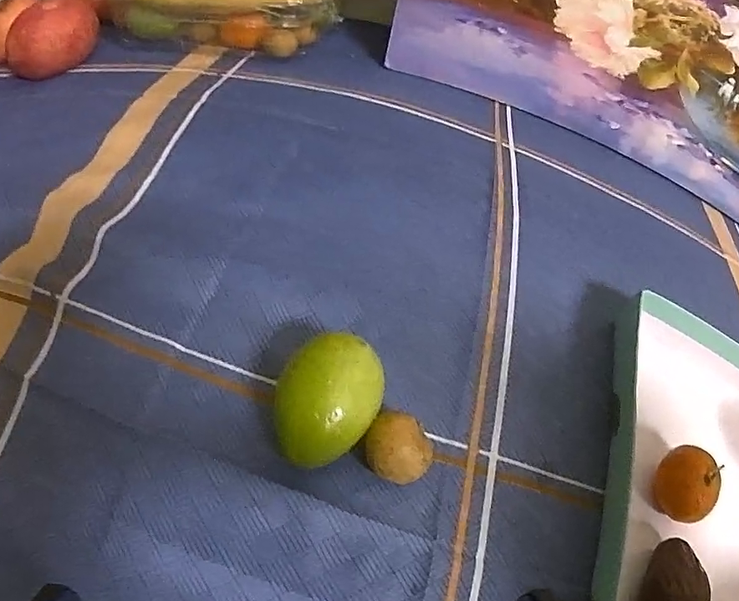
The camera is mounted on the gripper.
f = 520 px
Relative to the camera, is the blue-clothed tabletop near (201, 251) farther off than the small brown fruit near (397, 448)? yes
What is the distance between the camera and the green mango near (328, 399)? approx. 16.8 cm
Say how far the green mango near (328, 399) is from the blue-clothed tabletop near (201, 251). approx. 10.7 cm
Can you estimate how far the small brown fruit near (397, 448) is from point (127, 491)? approx. 10.0 cm
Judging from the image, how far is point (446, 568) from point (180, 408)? approx. 11.9 cm
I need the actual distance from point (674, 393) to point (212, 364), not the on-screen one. approx. 23.3 cm
